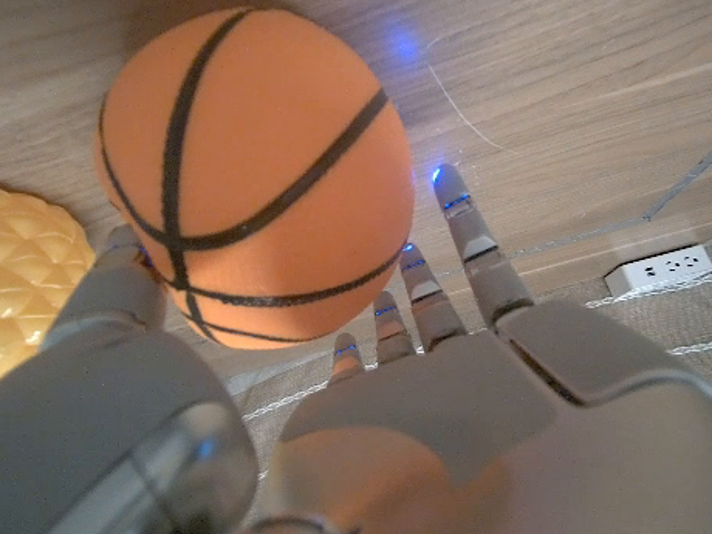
Tell me the distance between the surface at (x=661, y=285) and the surface at (x=2, y=273). Answer in a sentence.
Measured in 3D, the distance from the surface at (x=661, y=285) to the surface at (x=2, y=273) is 78.8 cm.
For the surface at (x=95, y=237) and the surface at (x=356, y=11), how much farther from the camera is the first? Answer in a sentence.
In this image, the surface at (x=95, y=237) is behind the surface at (x=356, y=11) by roughly 10.4 cm.
I want the depth gap: how far behind the surface at (x=503, y=112) is the surface at (x=661, y=285)? Answer in a sentence.
The surface at (x=661, y=285) is more remote from the camera than the surface at (x=503, y=112) by 34.9 cm.
the surface at (x=570, y=284) further from lens than the surface at (x=256, y=369)
no
